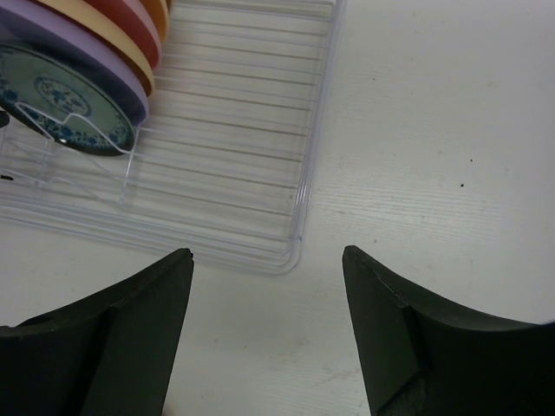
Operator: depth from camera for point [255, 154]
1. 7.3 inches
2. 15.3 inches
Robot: 2. 15.3 inches
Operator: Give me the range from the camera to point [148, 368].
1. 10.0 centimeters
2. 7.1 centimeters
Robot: 1. 10.0 centimeters
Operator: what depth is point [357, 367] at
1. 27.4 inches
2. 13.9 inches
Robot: 2. 13.9 inches
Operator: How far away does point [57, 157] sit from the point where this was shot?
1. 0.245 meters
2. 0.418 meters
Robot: 2. 0.418 meters
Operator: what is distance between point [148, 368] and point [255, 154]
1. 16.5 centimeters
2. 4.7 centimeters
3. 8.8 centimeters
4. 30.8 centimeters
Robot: 4. 30.8 centimeters
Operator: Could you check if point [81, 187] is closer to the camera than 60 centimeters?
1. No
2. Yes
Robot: 2. Yes
